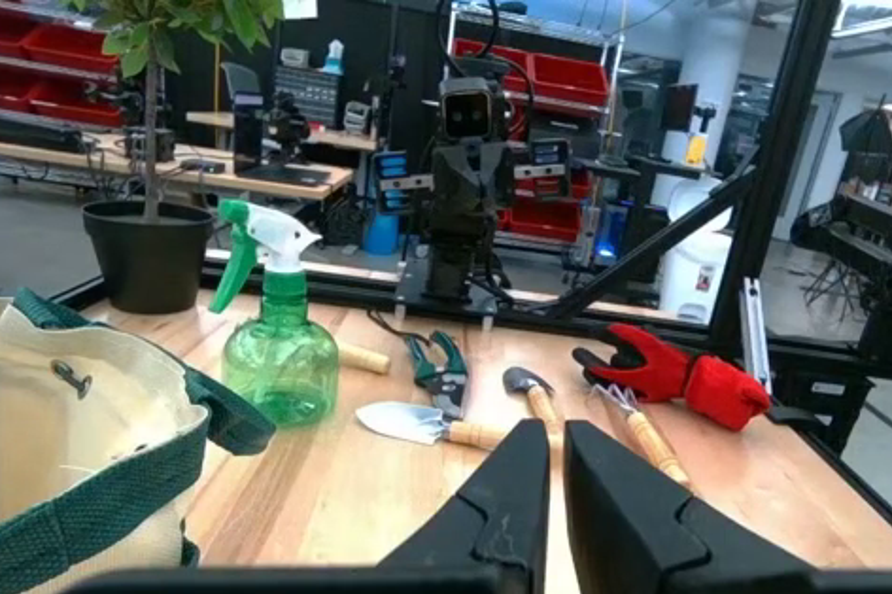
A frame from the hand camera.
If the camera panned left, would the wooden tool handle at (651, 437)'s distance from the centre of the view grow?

yes

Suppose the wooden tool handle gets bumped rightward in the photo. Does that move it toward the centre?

no

